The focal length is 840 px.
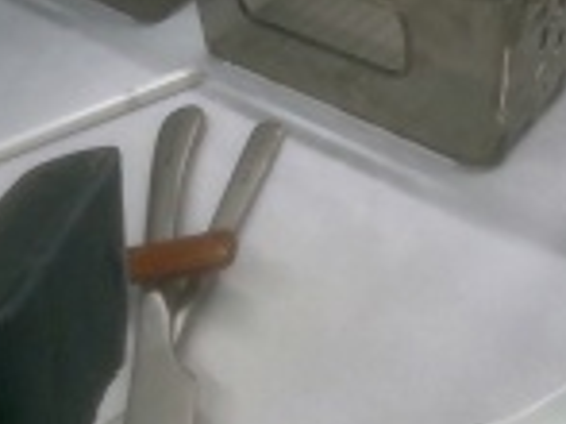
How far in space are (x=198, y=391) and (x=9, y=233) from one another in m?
0.173

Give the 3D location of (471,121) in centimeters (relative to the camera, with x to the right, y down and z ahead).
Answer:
(6.7, -3.2, 29.5)

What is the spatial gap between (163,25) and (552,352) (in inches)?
9.63

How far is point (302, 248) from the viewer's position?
11.59 inches

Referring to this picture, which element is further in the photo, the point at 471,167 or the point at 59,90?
the point at 59,90

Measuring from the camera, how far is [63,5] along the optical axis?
1.403 feet

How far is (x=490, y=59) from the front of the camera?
273 millimetres

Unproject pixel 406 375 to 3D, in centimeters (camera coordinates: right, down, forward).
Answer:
(3.7, 4.9, 25.5)

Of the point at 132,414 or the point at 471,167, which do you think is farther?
the point at 471,167

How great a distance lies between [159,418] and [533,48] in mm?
174

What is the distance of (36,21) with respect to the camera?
421mm

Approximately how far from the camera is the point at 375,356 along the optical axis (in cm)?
26.0

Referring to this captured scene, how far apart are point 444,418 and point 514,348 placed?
0.106 feet

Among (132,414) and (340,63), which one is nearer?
(132,414)

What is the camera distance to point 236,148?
335 mm

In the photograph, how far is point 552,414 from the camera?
228 mm

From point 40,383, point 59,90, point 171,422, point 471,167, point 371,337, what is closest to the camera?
point 40,383

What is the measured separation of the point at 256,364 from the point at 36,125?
162mm

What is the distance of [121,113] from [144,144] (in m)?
0.026

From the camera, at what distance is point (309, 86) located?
0.344 meters

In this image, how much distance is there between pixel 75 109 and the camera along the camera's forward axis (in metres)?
0.366

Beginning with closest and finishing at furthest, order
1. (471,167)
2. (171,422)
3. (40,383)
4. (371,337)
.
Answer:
(40,383) → (171,422) → (371,337) → (471,167)

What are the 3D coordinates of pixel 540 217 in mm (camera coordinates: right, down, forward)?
(90, 2, 291)
